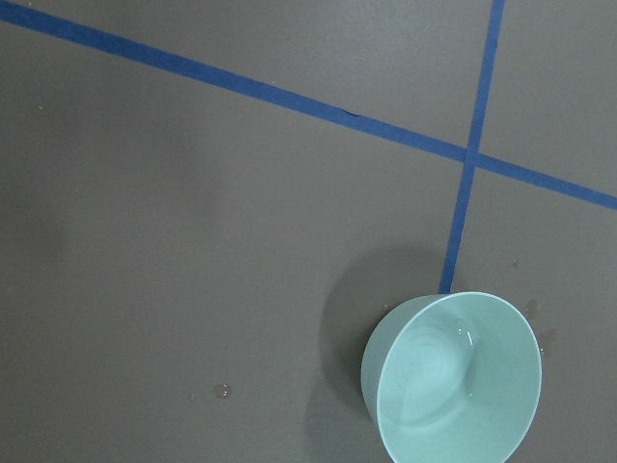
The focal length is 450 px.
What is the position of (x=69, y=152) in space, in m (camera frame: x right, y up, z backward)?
(-0.124, 0.041, -0.236)

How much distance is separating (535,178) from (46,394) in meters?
0.35

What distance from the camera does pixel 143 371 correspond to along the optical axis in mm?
253

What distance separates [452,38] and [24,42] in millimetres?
255

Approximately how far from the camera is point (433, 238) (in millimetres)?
311

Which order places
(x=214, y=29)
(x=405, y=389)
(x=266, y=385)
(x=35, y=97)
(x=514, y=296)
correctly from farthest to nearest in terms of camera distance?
(x=514, y=296) → (x=405, y=389) → (x=266, y=385) → (x=214, y=29) → (x=35, y=97)

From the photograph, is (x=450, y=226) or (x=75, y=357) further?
(x=450, y=226)

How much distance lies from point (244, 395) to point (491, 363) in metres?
0.17

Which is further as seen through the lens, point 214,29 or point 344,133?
point 344,133

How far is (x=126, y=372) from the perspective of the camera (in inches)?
9.87

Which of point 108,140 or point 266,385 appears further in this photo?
point 266,385

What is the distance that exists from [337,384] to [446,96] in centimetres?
20.5

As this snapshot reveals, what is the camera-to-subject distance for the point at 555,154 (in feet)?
1.12

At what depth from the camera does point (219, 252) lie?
264 millimetres

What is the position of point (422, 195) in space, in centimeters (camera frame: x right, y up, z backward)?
(7.7, 2.4, -30.6)

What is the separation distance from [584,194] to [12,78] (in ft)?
1.27

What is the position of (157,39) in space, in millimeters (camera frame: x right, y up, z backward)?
(-82, 104, -247)

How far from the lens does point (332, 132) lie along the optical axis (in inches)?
11.13

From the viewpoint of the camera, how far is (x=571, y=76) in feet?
1.12

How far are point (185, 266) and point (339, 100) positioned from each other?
0.14 metres

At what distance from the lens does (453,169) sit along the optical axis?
1.026 feet

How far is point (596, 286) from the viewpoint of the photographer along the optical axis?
0.36 meters

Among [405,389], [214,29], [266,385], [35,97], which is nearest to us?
[35,97]
